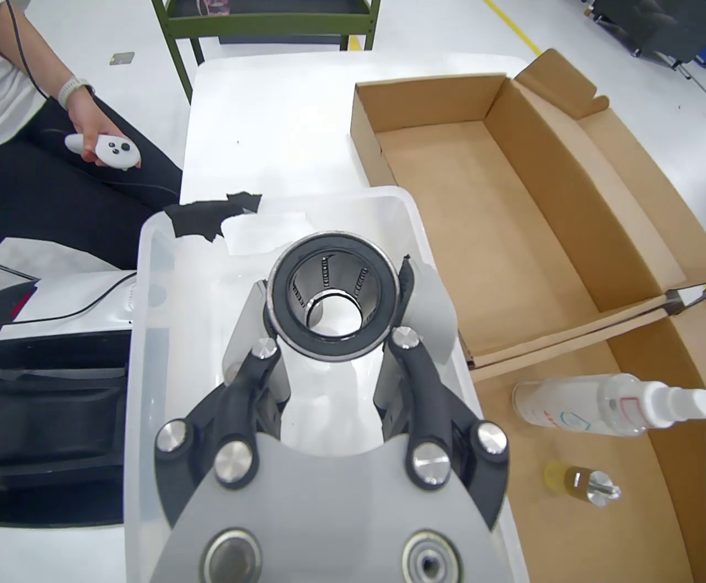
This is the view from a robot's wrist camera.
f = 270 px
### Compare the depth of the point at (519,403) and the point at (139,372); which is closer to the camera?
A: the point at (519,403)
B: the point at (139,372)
B: the point at (139,372)

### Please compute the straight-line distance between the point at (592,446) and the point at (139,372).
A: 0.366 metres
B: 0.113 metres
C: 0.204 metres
A: 0.366 metres

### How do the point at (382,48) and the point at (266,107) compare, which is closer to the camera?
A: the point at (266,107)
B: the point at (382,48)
A: the point at (266,107)

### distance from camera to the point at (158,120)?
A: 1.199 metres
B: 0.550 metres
A: 1.199 metres

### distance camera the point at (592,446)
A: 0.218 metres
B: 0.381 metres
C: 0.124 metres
A: 0.218 metres

